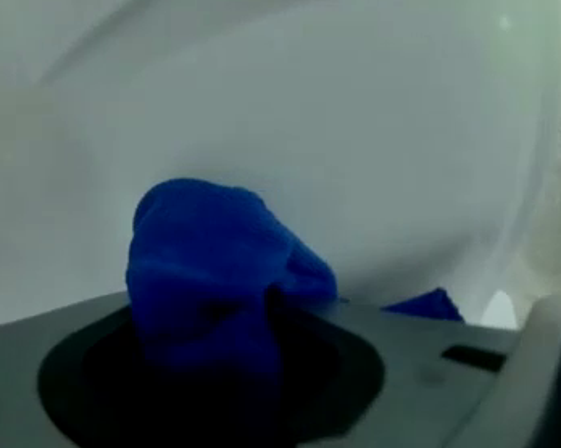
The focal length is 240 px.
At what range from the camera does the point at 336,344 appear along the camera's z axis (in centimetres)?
8.3

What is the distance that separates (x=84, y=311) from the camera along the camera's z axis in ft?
0.248

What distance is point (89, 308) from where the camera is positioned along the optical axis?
0.079 m

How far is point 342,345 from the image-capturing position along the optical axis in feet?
0.270

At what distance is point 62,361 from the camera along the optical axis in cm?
4.9

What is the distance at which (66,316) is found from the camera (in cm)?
6.9

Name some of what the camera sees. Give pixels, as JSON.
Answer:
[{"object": "bunched blue cloth", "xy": [213, 273]}]
